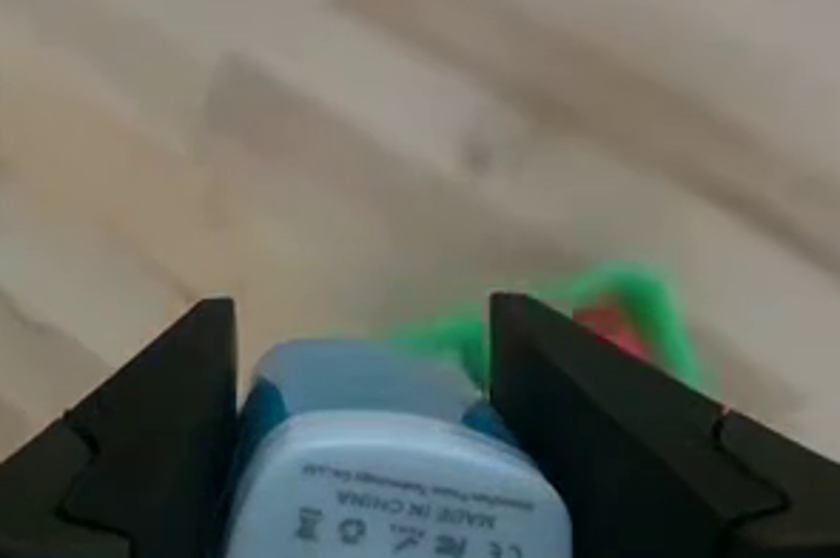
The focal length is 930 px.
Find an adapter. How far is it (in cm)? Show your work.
Position in the image: (397, 548)
Opposite edges: (229, 523), (568, 523)
Span in the image = 568 - 229 = 339 px
Physical span: about 2.8 cm
Depth = focal length * physical span / span in the image = 930 * 2.8 / 339 = 7.7 cm
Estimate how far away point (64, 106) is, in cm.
35.3
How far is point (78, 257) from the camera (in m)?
0.363
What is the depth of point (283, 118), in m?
0.324
